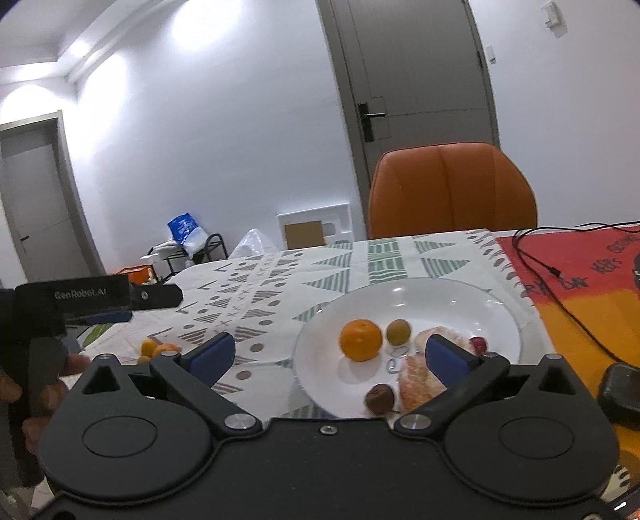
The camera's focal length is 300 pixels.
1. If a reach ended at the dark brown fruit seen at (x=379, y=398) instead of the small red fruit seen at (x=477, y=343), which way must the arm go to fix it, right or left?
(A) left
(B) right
(B) right
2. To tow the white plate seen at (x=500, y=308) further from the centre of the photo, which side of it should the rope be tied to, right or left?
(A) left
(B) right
(B) right
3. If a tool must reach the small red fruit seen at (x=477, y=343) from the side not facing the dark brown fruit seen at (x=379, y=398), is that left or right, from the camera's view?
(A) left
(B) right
(B) right
